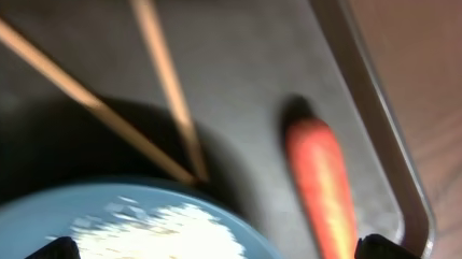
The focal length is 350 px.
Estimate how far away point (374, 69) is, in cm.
21.3
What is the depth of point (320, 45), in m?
0.201
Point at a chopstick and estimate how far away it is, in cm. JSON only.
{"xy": [57, 76], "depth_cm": 18.7}
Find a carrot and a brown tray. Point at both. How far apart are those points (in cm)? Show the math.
Carrot: pixel (316, 156), depth ≈ 19.2 cm
Brown tray: pixel (251, 39), depth ≈ 19.5 cm
Offset across the image ≈ 7.4 cm
Depth offset = 19.5 − 19.2 = 0.3 cm
Distance = √(offset across the image² + depth offset²) = √(7.4² + 0.3²) = 7.4 cm
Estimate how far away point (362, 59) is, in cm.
20.9
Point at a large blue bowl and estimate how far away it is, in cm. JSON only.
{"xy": [7, 235], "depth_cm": 19.3}
